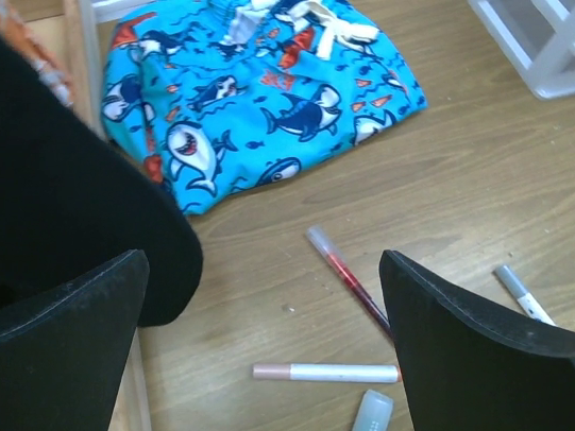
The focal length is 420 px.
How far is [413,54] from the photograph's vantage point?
478mm

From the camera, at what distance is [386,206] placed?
0.41 m

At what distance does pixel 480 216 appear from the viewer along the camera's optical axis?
40.1cm

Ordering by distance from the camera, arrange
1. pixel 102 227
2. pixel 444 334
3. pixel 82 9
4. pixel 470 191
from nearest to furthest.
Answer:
pixel 444 334, pixel 102 227, pixel 470 191, pixel 82 9

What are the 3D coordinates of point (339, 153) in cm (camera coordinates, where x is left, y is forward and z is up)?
(-5.2, 41.4, 6.2)

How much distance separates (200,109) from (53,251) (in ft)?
0.92

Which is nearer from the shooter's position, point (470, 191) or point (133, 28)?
point (470, 191)

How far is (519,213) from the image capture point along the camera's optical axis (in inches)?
15.82

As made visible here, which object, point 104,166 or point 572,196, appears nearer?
point 104,166

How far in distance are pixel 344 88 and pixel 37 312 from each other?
0.36 m

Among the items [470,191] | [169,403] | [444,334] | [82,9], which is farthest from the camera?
[82,9]

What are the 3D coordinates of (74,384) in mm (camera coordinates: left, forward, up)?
(51, 99, -41)

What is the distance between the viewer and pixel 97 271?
0.399ft

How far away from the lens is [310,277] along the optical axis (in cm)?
37.7

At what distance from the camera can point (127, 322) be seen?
0.13m

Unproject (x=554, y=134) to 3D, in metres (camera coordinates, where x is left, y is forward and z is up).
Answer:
(-0.281, 0.437, 0.086)

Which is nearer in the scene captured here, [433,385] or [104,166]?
[433,385]

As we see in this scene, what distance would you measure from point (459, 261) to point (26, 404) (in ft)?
1.21

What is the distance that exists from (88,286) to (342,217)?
31.1 cm

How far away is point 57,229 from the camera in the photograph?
147 millimetres

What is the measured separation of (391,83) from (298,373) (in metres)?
0.29

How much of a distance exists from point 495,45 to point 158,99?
0.39m

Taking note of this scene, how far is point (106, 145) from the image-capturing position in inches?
7.36
